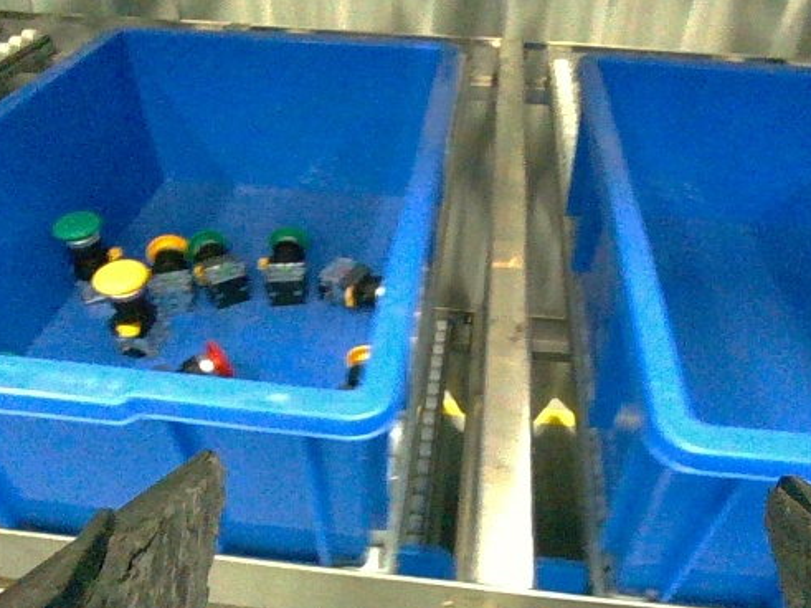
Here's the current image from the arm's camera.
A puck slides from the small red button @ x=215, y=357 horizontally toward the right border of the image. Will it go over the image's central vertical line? yes
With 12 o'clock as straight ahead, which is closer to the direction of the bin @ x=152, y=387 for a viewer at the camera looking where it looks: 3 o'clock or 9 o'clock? 9 o'clock
